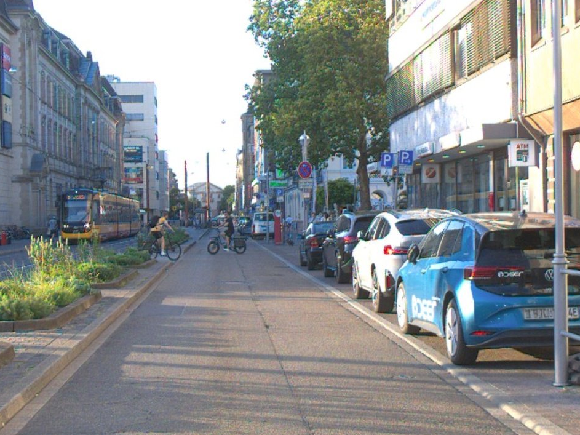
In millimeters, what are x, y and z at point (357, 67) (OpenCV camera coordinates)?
(3685, -7771, 54447)

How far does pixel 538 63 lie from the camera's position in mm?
21937

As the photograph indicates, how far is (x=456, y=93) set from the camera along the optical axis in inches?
1155

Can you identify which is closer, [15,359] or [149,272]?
[15,359]

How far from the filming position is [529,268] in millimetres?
10221

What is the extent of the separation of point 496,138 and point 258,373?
1472 centimetres

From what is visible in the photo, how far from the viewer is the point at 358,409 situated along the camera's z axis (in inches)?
323

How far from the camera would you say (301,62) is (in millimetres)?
55565

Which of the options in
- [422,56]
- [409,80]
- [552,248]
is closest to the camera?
[552,248]

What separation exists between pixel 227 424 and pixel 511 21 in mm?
18608

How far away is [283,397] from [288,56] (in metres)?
49.4

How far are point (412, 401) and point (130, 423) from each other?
2508 millimetres

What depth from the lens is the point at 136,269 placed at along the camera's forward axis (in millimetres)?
26165

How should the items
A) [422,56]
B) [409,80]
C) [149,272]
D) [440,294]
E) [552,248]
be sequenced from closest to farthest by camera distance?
[552,248]
[440,294]
[149,272]
[422,56]
[409,80]

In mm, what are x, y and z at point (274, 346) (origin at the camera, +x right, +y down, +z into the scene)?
(-192, 1500, 12192)

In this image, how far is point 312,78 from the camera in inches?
2128

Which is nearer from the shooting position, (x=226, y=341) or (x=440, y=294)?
(x=440, y=294)

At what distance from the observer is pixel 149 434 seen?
720cm

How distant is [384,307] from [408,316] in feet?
9.03

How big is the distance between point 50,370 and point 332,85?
46.5 metres

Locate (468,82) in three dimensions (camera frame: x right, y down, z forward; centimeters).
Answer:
(495, -357, 2784)

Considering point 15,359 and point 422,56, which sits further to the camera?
point 422,56

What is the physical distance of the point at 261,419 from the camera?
7.79 metres
